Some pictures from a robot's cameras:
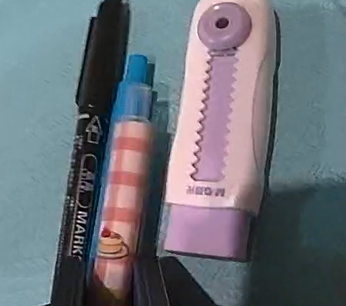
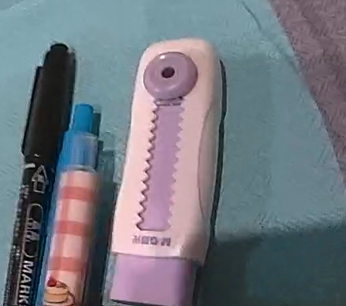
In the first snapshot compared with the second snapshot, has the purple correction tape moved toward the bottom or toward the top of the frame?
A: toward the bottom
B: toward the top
B
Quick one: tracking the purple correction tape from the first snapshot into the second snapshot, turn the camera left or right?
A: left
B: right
A
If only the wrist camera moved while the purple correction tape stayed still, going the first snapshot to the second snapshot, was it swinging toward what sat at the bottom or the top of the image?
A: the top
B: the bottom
A
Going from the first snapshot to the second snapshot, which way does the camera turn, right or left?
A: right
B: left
A
